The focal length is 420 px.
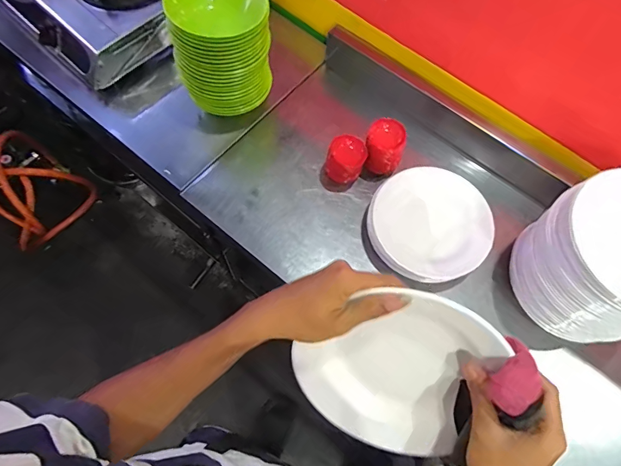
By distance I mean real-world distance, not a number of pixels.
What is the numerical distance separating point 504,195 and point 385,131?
273mm

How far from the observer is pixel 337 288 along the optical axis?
37.7cm

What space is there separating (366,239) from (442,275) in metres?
0.159

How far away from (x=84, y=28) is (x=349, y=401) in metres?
0.987

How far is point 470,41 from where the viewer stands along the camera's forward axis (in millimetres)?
806

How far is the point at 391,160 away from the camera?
83.2cm

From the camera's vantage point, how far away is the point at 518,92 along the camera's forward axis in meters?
0.819

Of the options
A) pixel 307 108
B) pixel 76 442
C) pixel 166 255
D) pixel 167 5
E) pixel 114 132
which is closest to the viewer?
pixel 76 442

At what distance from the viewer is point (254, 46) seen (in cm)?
75.8

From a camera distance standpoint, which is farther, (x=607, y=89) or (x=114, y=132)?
(x=114, y=132)

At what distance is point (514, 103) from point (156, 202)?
1.351 m

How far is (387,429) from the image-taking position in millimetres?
473

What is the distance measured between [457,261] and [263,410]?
3.304 feet

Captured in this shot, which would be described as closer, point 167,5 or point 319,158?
point 167,5

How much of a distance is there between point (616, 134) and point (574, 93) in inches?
4.02

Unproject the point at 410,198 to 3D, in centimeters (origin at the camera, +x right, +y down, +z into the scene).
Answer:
(19.2, -6.6, 79.7)

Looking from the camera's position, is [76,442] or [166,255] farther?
[166,255]

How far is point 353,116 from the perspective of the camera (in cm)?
85.0

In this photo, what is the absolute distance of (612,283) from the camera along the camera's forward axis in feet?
2.033

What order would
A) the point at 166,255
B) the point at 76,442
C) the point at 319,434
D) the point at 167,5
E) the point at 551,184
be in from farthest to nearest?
the point at 166,255, the point at 319,434, the point at 551,184, the point at 167,5, the point at 76,442

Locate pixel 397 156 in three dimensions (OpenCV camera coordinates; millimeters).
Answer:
(172, -151, 826)

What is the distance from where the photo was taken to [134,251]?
182.8cm

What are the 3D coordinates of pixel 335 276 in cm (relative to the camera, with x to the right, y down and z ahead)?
(2.3, 3.9, 37.9)
